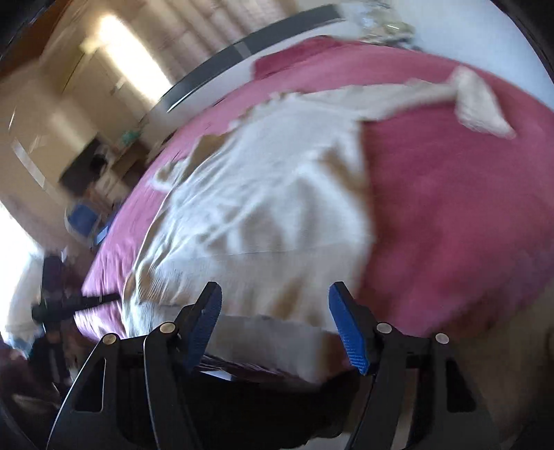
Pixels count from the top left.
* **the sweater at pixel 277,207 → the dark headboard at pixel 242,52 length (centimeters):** 189.9
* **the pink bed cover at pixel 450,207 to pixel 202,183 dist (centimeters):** 40.8
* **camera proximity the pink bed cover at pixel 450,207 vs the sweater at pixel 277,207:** pink bed cover
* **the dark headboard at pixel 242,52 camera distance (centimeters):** 134.1
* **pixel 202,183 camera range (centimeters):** 40.8
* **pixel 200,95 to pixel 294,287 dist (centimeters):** 214.4
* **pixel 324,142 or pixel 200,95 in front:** pixel 324,142
